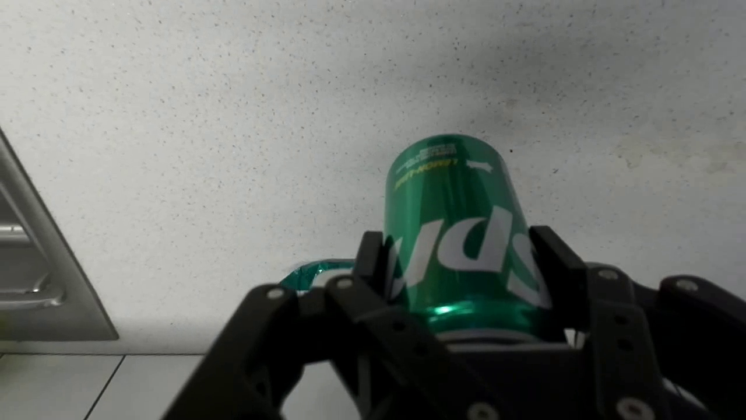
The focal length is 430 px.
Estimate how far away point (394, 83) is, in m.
0.409
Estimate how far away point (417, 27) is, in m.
0.380
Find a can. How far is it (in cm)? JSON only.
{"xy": [464, 279], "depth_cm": 12.3}
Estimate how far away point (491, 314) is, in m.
0.116
